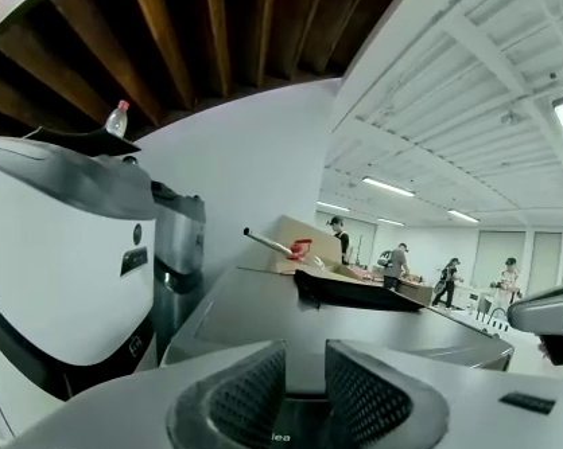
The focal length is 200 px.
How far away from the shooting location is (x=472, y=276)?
391.6cm

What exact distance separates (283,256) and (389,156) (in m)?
2.74

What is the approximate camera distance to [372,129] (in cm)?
229.0

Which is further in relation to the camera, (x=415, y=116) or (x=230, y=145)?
(x=415, y=116)

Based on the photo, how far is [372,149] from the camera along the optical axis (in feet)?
9.11

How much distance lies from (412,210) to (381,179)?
1.36 metres

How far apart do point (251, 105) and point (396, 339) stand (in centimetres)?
171.3

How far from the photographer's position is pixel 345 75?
4.912ft

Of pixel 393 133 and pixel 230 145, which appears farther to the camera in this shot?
pixel 393 133

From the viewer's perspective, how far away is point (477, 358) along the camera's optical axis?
18.7 cm

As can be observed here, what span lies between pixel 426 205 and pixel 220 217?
4547 mm

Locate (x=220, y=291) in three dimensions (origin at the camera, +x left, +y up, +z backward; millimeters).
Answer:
(123, -131, -387)

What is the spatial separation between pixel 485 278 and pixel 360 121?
16.795ft

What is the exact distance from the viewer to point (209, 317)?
0.858ft

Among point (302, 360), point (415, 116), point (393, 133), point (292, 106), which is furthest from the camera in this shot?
point (393, 133)

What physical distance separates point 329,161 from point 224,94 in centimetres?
258.5

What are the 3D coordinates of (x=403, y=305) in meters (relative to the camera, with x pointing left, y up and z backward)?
(-0.317, -0.212, -0.450)

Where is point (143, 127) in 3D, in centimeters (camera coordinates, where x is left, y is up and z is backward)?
(103.9, 73.9, -133.5)

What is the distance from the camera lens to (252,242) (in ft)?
5.14

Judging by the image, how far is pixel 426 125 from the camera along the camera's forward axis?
1.94m

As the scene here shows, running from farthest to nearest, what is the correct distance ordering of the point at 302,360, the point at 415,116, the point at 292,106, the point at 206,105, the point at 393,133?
the point at 393,133 > the point at 415,116 > the point at 292,106 > the point at 206,105 > the point at 302,360

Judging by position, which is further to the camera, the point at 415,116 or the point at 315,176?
the point at 415,116

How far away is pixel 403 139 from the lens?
2.33 m
